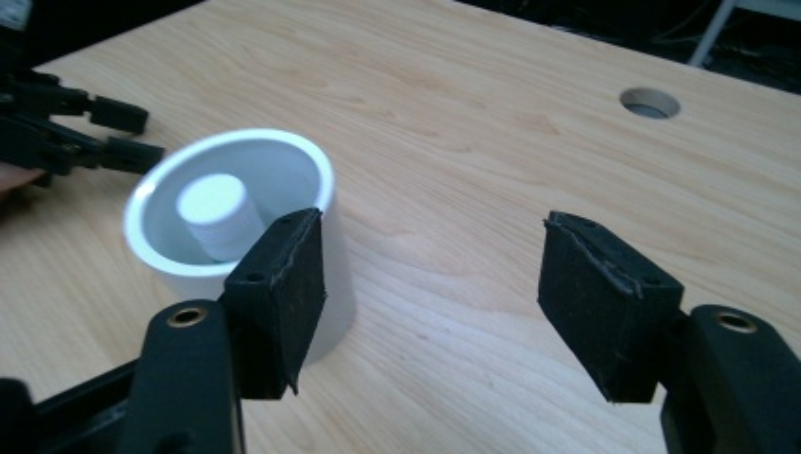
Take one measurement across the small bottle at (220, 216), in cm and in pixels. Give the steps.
Physical span ≈ 2.4 cm
Endpoints: (193, 234), (249, 199)
Apparent span = √((249 - 193)² + (234 - 199)²) = 66 px
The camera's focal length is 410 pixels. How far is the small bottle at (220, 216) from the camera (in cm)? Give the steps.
Distance from the camera = focal length · physical span / apparent span = 410 · 2.4 / 66 = 14.9 cm
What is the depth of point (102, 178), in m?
0.33
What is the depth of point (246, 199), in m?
0.16
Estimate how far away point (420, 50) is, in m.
0.44
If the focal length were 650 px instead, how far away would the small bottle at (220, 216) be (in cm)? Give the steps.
Distance from the camera = focal length · physical span / apparent span = 650 · 2.4 / 66 = 23.6 cm
